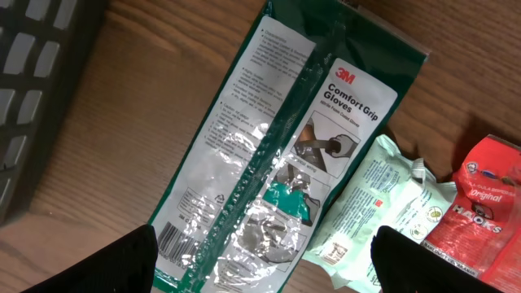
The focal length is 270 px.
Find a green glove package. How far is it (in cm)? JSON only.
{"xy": [322, 72], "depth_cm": 21.1}
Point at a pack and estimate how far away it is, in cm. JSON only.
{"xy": [393, 196], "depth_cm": 21.2}
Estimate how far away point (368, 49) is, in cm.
21.5
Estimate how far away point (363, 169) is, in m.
0.217
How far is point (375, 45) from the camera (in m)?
0.216
